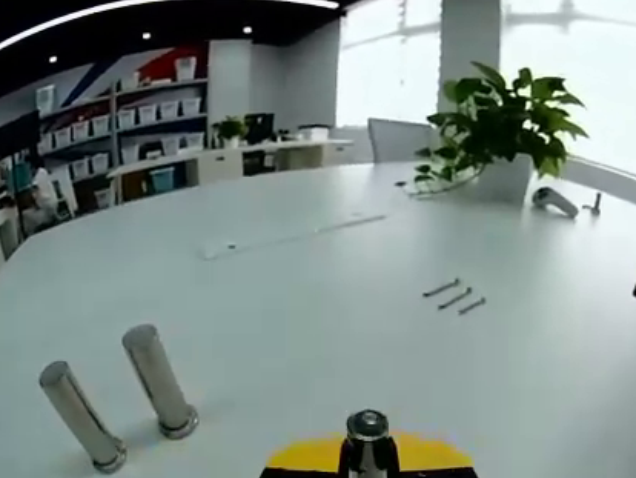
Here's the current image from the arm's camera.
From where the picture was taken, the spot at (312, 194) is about 71 centimeters away.
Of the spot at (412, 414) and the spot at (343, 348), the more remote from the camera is the spot at (343, 348).
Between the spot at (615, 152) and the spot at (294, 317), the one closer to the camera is the spot at (294, 317).
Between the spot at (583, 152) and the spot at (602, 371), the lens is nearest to the spot at (602, 371).
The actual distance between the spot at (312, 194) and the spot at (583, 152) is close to 221 centimeters.
